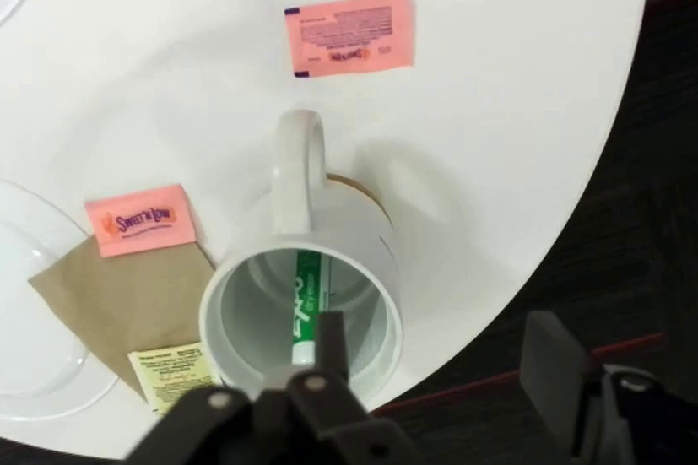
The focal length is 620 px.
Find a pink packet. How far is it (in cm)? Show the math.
Position in the image: (351, 36)
Edge pixels: (291, 45), (413, 28)
Apparent span = sqrt((413 - 291)^2 + (45 - 28)^2) = 123 px
Actual span ≈ 6.2 cm
Distance = focal length * actual span / apparent span = 620 * 6.2 / 123 = 31.3 cm
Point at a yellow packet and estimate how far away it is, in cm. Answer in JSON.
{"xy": [170, 367], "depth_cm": 41.5}
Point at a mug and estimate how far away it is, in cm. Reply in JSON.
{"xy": [317, 215], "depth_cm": 26.9}
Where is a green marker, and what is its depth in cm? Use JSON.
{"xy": [317, 291], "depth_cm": 30.1}
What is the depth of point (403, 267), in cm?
37.4
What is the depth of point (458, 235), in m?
0.362
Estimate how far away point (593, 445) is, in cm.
12.2
